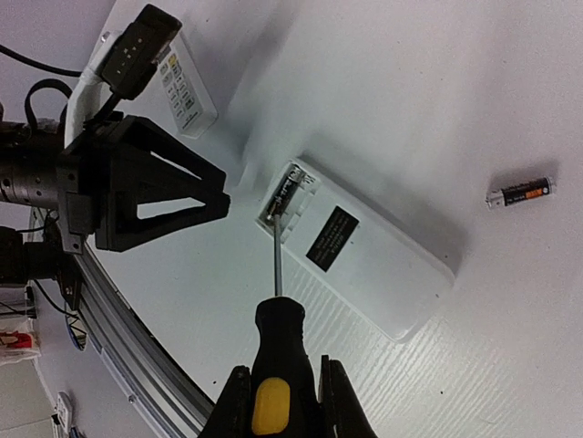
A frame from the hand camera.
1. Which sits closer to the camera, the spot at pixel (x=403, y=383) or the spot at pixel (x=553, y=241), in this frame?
spot at pixel (x=553, y=241)
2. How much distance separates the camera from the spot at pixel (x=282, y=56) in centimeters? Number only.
22.7
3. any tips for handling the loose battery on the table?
Grip it gently around the middle, since it can roll and you don't want to short the ends.
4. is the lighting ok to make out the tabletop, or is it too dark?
It's bright enough to see the tabletop clearly, with some soft shadows.
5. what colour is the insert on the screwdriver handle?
yellow
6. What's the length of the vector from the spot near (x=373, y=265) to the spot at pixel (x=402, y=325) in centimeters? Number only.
3.8
